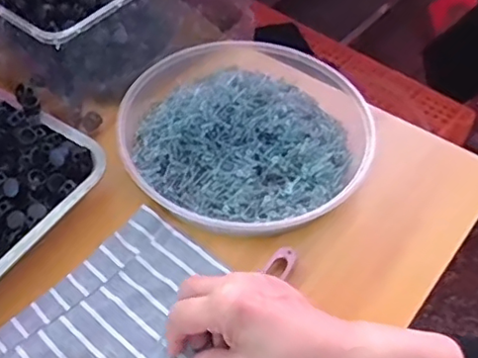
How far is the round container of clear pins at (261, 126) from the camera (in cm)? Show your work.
Endpoints: (117, 134), (376, 134)
Actual size ≈ 23.8 cm
Size in the image = 376 - 117 = 259 px
Focal length ≈ 600 px
Depth = focal length * actual size / size in the image = 600 * 23.8 / 259 = 55.1 cm
